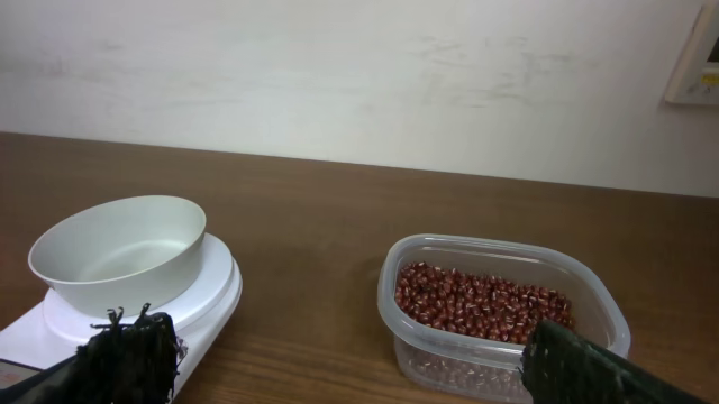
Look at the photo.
Q1. Which way should the gripper drift, left or right, to steer clear of the scale seen at (41, 338)?
(A) left (B) right
A1. (B)

Q2. Is the bowl seen at (116, 257) closer to the image's right edge than to its left edge?
(A) yes (B) no
A2. (B)

